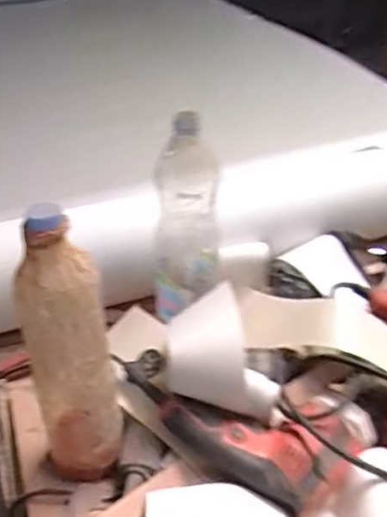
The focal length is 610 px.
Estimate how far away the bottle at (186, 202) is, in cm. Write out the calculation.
Opposite edges: (185, 110), (185, 308)
Physical size: about 25.7 cm
Apparent size = 308 - 110 = 198 px
Distance from the camera = focal length * physical size / apparent size = 610 * 25.7 / 198 = 79.2 cm
